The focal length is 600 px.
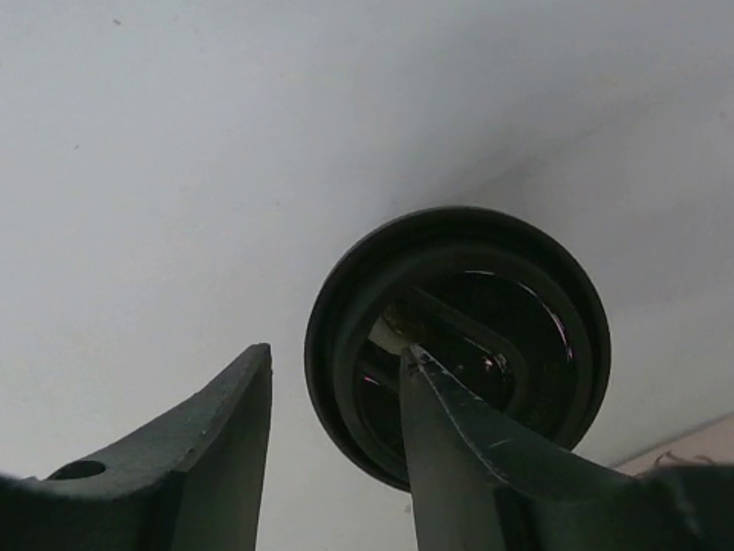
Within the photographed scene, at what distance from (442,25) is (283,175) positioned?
8.9cm

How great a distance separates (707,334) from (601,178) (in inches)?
3.33

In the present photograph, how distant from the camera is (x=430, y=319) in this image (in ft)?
0.512

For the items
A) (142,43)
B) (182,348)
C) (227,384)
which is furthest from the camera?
(182,348)

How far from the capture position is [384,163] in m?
0.255

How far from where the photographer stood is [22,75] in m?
0.251

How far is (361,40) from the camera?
0.808 feet

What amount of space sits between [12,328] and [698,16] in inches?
12.79

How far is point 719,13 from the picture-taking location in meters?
0.242

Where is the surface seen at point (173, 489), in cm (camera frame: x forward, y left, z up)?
(6.4, 2.1, -2.3)

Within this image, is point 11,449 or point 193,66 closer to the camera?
point 193,66

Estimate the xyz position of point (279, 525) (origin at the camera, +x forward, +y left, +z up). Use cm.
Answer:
(28.9, 4.3, -12.3)

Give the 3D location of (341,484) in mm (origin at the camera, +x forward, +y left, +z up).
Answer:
(284, 12, -100)

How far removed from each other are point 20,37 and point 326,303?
196mm

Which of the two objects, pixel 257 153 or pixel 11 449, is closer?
pixel 257 153

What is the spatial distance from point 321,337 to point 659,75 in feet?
0.602

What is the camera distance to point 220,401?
0.335 ft

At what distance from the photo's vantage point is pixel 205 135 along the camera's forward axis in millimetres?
255

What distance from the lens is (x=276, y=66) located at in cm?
24.9

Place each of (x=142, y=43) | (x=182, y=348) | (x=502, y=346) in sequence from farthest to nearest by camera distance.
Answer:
(x=182, y=348) → (x=142, y=43) → (x=502, y=346)

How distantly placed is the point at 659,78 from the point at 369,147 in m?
0.120

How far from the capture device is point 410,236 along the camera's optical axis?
6.17 inches

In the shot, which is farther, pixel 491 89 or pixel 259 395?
pixel 491 89
